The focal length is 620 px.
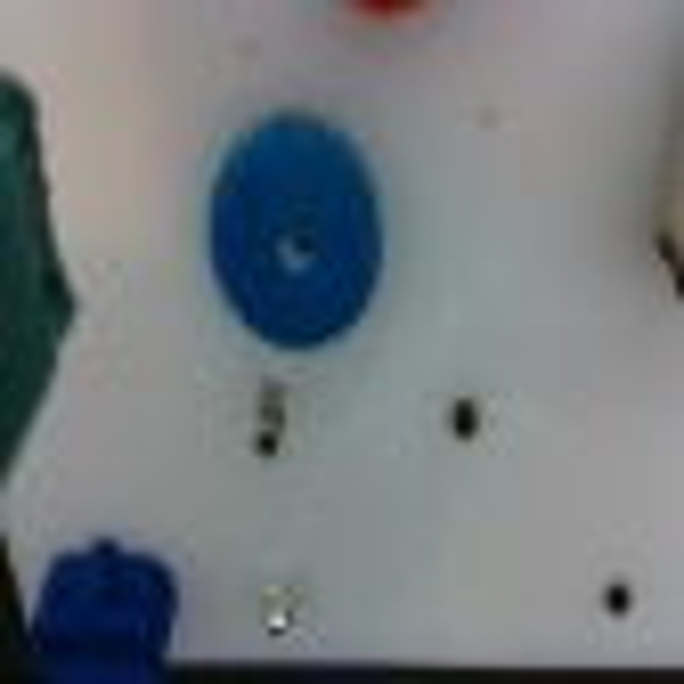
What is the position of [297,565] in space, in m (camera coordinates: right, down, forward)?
(-0.033, 0.151, 0.403)

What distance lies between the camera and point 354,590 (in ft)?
1.34

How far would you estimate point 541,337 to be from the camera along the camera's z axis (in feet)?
1.13

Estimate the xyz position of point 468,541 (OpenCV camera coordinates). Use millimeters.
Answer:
(81, 131, 392)

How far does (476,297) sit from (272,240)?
115mm

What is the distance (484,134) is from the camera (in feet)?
1.01

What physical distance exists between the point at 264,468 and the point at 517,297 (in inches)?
7.14

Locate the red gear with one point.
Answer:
[386, 4]

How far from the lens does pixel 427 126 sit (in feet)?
1.01

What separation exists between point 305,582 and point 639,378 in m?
0.26

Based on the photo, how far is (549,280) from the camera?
33.2cm

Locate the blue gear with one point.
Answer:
[297,232]

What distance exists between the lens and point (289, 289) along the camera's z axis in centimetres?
32.9

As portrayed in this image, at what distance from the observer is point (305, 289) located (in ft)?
1.08

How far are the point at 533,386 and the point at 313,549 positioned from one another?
6.95 inches

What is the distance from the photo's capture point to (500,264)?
0.33 meters
